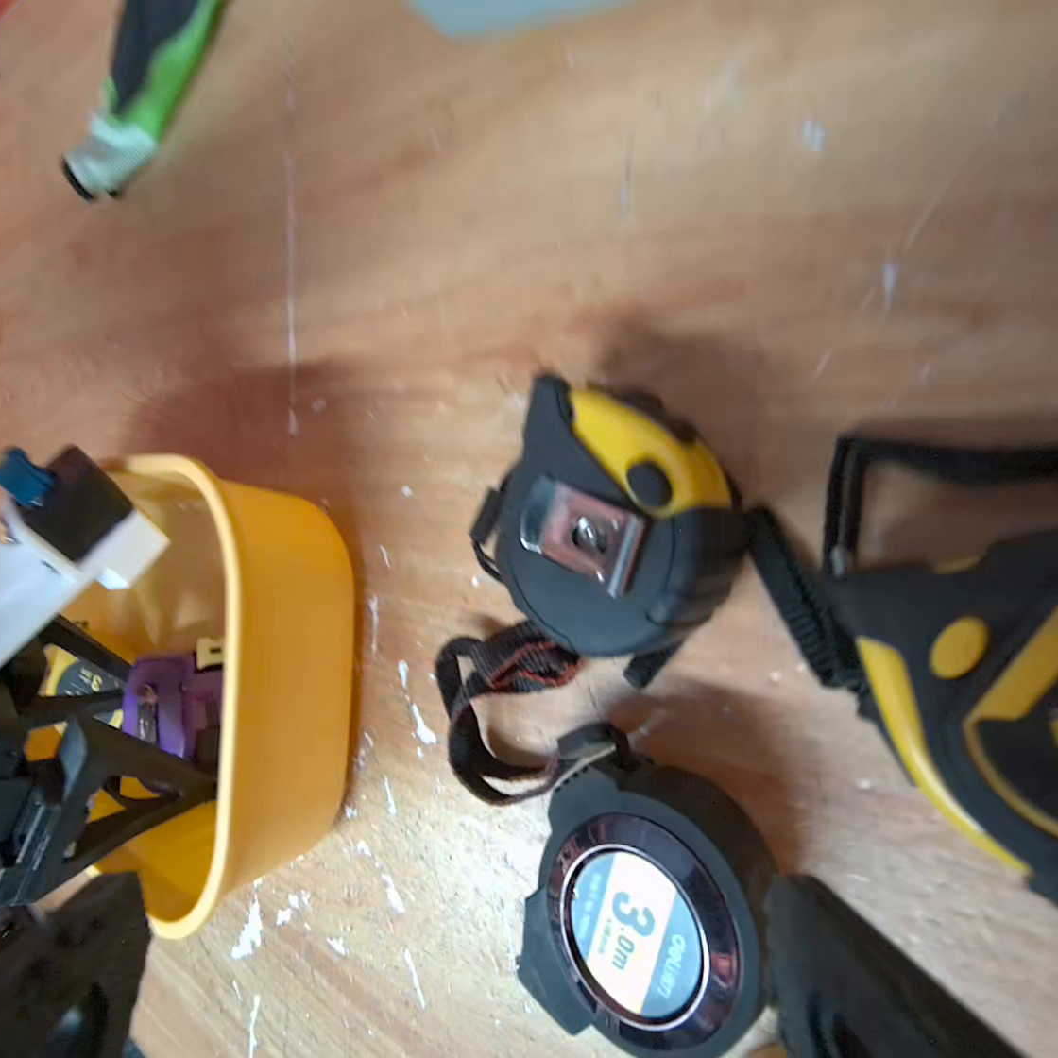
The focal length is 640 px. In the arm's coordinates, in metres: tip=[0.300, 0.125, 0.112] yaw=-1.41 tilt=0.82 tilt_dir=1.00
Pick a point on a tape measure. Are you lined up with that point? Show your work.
Tape measure: pixel (639, 962)
Where the gripper would land, going straight down: (662, 791)
Offset right in the picture ≈ -0.004 m
Offset up in the picture ≈ -0.037 m
Picture right, in the arm's axes = (cos(yaw), sin(yaw)) = (cos(-1.41), sin(-1.41)) = (0.160, -0.987)
Picture up, in the arm's axes = (-sin(yaw), cos(yaw)) = (0.987, 0.160)
Move = offset right × picture right + offset up × picture up = -0.004 × (0.160, -0.987) + (-0.037) × (0.987, 0.160) = (-0.037, -0.002) m
Goal = tip + move = (0.300, 0.125) + (-0.037, -0.002) = (0.263, 0.123) m
Length of the move = √((-0.037)² + (-0.002)²) = 0.037 m
Lined up (within 0.02 m)? 0.037 ≥ 0.02, so no
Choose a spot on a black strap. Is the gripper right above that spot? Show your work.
Black strap: pixel (519, 658)
Where the gripper would land, going straight down: (662, 791)
Offset right in the picture ≈ -0.048 m
Offset up in the picture ≈ 0.025 m
Picture right, in the arm's axes = (cos(yaw), sin(yaw)) = (cos(-1.41), sin(-1.41)) = (0.160, -0.987)
Picture up, in the arm's axes = (-sin(yaw), cos(yaw)) = (0.987, 0.160)
Move = offset right × picture right + offset up × picture up = -0.048 × (0.160, -0.987) + 0.025 × (0.987, 0.160) = (0.017, 0.051) m
Goal = tip + move = (0.300, 0.125) + (0.017, 0.051) = (0.317, 0.176) m
Length of the move = √(0.017² + 0.051²) = 0.054 m
Lined up (within 0.02 m)? 0.054 ≥ 0.02, so no
